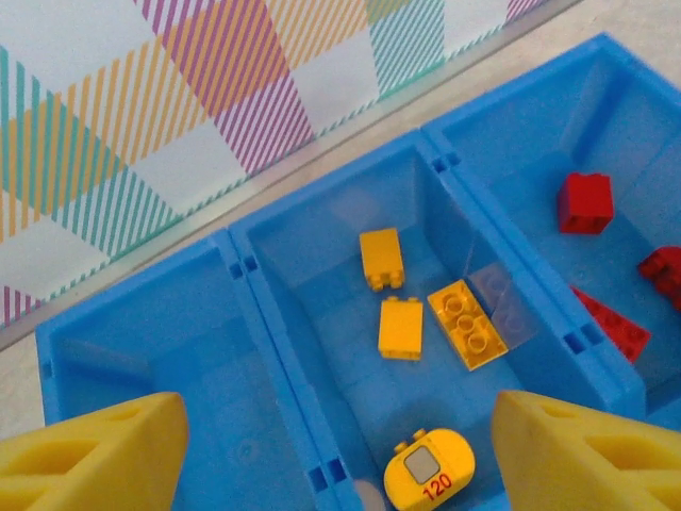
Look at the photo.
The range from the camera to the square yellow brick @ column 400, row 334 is 32 cm.
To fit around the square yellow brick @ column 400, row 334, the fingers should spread 3 cm.
